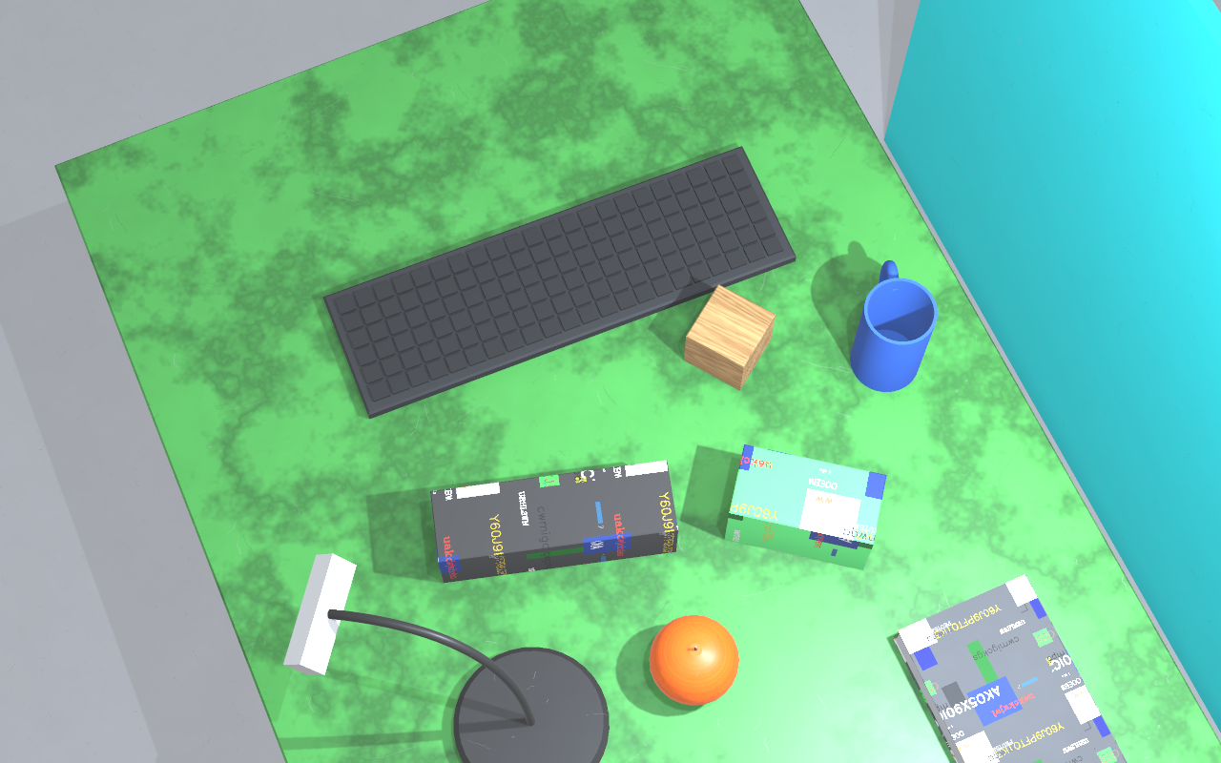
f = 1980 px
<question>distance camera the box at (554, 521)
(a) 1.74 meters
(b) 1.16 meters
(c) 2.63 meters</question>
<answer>a</answer>
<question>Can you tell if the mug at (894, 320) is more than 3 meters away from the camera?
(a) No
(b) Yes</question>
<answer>a</answer>
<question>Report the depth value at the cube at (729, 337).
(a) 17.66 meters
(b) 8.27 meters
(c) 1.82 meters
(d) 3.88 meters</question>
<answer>c</answer>
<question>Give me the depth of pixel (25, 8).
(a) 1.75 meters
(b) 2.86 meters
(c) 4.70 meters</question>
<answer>b</answer>
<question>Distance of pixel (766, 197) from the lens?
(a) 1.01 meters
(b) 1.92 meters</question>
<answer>b</answer>
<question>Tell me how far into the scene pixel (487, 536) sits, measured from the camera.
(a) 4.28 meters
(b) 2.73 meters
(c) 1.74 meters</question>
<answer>c</answer>
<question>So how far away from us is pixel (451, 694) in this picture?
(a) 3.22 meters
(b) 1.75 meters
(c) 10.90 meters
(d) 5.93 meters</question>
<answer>b</answer>
